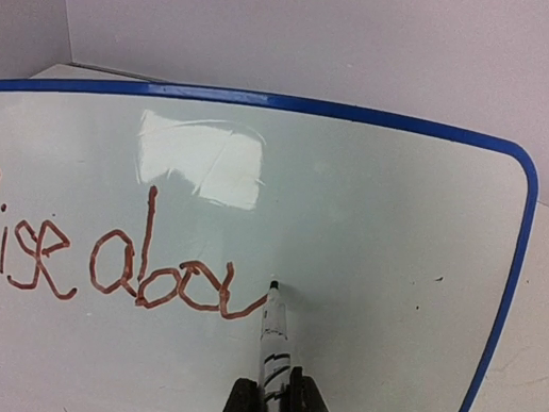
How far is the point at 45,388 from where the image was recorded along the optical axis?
0.159 metres

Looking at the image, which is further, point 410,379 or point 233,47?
point 233,47

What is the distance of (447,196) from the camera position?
136 mm

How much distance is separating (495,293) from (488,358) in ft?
0.114

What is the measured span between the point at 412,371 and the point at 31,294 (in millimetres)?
186

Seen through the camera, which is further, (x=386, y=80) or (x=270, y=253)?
(x=386, y=80)

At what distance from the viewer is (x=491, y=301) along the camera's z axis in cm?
14.2

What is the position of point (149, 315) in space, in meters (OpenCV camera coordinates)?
(-0.054, 0.048, 0.149)

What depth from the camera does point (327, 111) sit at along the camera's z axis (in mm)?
132

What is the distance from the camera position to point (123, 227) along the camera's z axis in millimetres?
143

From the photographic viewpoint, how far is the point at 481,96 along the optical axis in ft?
1.496

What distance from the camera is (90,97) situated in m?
0.134

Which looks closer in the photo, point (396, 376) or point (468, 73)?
point (396, 376)

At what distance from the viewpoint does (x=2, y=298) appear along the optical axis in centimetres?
15.2

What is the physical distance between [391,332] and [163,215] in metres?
0.107

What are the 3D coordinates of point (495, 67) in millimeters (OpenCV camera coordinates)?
(307, -193, 423)

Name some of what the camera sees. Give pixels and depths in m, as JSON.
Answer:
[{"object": "whiteboard", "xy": [386, 219], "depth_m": 0.139}, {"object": "marker", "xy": [276, 327], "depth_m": 0.115}]

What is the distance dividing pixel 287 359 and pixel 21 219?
0.136m
